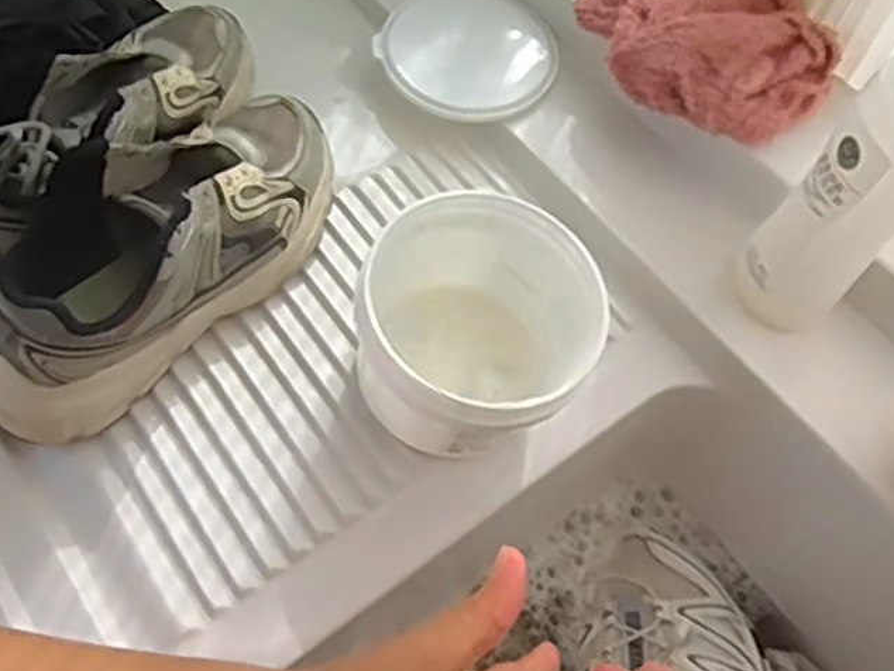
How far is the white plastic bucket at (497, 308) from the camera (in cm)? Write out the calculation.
Endpoints: (470, 190), (470, 455)
Physical size ≈ 14.2 cm
Apparent size = 455 − 190 = 265 px
Focal length ≈ 890 px
Distance from the camera = focal length × physical size ÷ apparent size = 890 × 14.2 ÷ 265 = 47.7 cm
